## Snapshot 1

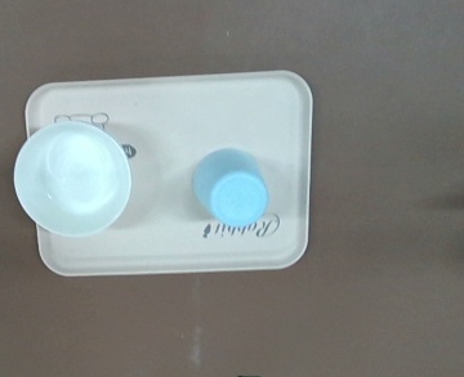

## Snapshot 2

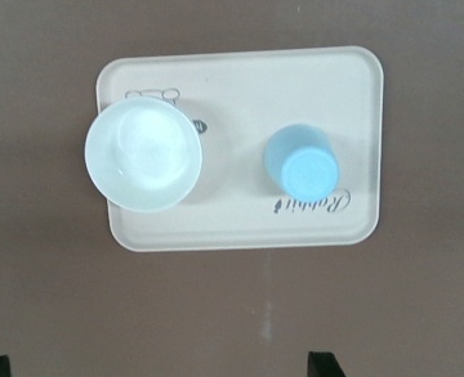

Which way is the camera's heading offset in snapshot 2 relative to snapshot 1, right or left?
Left
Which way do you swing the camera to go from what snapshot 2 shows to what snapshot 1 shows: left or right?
Right
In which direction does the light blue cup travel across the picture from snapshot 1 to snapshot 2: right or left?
Right
